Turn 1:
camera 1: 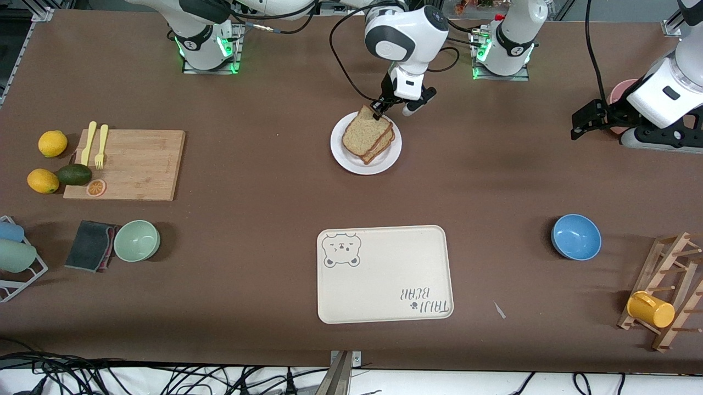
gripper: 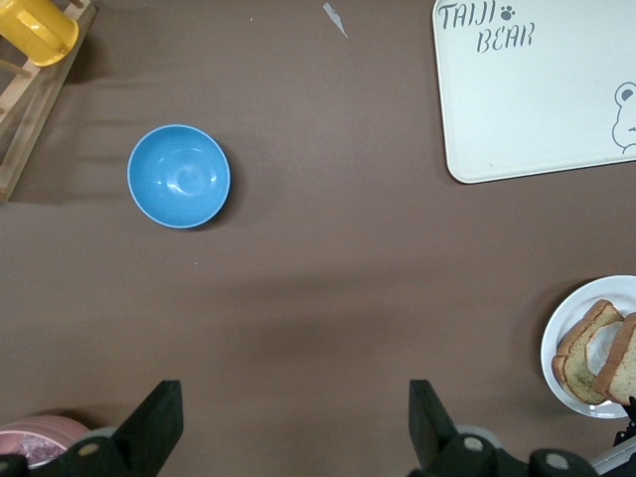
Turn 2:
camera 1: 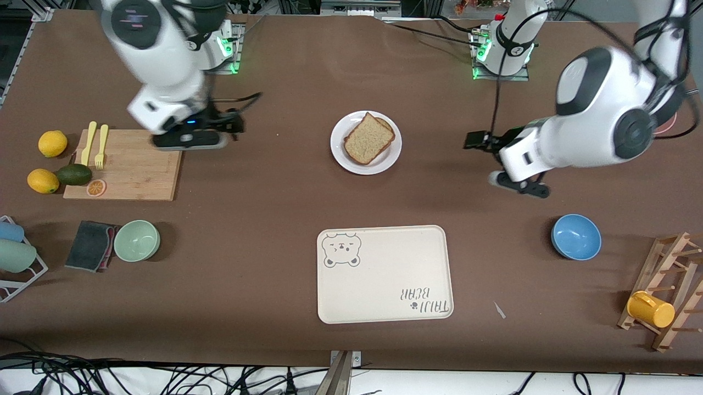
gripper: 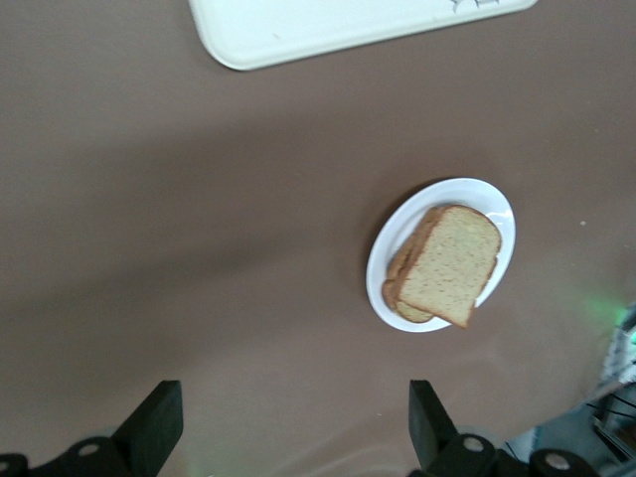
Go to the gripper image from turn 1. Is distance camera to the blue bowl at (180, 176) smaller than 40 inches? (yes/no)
Yes.
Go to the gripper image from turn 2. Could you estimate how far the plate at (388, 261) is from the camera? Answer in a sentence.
In camera coordinates, the plate at (388, 261) has a depth of 19.2 inches.
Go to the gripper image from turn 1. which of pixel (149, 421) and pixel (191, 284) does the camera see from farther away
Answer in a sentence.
Of pixel (149, 421) and pixel (191, 284), the one with the larger depth is pixel (191, 284).
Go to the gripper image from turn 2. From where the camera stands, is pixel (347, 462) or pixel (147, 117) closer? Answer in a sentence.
Between pixel (347, 462) and pixel (147, 117), the one that comes first in depth is pixel (147, 117).
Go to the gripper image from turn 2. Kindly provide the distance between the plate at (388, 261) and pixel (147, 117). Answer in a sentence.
A string stretched from the plate at (388, 261) to pixel (147, 117) would measure 12.3 inches.
